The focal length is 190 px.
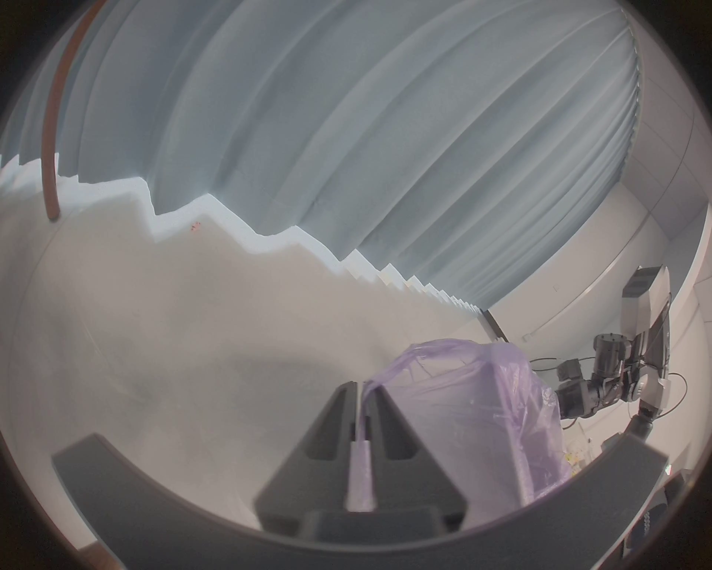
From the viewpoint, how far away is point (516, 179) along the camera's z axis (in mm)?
495

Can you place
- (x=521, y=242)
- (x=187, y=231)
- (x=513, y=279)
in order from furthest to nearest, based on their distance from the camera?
(x=513, y=279) → (x=521, y=242) → (x=187, y=231)

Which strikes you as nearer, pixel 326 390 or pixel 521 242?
pixel 326 390

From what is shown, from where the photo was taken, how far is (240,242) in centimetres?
35.9

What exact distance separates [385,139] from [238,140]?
305 mm

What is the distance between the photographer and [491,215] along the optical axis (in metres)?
0.694

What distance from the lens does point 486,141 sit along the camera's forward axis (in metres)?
0.389

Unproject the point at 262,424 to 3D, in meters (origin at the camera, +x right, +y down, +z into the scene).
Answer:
(-0.116, 0.170, 0.190)

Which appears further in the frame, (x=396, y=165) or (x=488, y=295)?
(x=488, y=295)

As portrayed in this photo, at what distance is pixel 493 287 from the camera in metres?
1.545

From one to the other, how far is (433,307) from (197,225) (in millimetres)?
964

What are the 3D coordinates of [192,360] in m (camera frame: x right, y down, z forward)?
(-0.199, 0.090, 0.179)

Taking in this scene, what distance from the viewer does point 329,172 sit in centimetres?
40.8

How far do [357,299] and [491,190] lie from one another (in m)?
0.596

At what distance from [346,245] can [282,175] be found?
240mm

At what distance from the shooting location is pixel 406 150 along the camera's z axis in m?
0.362

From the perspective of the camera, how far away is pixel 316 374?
0.942ft

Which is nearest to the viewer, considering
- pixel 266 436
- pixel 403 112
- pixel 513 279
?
pixel 266 436

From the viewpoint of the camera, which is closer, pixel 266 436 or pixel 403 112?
pixel 266 436

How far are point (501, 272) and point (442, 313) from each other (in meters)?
0.828

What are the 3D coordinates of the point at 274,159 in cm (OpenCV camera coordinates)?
(-14.9, -23.2, 29.6)

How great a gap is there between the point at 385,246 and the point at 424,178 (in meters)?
0.239

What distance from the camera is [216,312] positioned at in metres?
0.240
